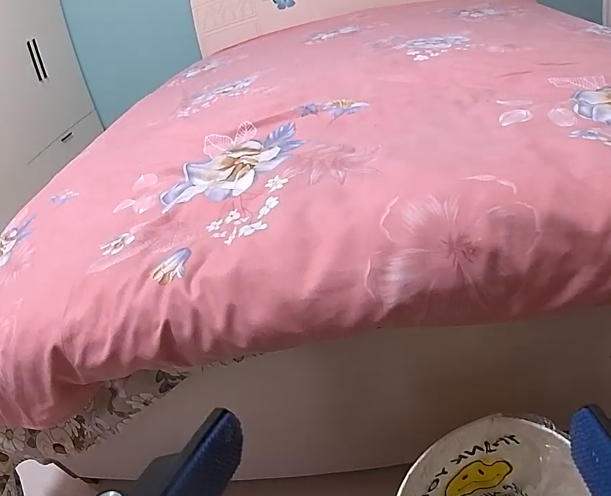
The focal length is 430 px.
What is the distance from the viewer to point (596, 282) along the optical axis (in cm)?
31.3

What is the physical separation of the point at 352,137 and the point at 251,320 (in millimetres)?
328

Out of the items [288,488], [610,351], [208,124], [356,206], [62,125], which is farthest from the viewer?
[62,125]

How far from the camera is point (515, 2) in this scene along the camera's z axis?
1.644 m

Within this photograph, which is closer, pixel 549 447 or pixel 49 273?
pixel 549 447

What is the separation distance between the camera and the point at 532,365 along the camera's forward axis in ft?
1.651

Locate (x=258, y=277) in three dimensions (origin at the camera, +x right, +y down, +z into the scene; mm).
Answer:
(-41, 25, 371)

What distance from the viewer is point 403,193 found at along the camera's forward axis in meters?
0.373

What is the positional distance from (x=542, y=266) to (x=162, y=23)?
255.5 centimetres

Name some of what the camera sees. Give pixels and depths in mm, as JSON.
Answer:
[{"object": "bed", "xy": [405, 168], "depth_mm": 429}]

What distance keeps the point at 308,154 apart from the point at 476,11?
149.2 centimetres

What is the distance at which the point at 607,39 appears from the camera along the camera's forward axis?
34.10 inches

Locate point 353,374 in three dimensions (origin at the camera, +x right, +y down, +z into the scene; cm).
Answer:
(5.8, 16.1, 52.5)

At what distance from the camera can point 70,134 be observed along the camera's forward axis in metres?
2.276

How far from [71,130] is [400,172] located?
2.532 meters

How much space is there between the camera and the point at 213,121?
869mm

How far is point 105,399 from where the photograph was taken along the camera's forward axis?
0.500m

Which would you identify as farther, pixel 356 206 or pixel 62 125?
pixel 62 125
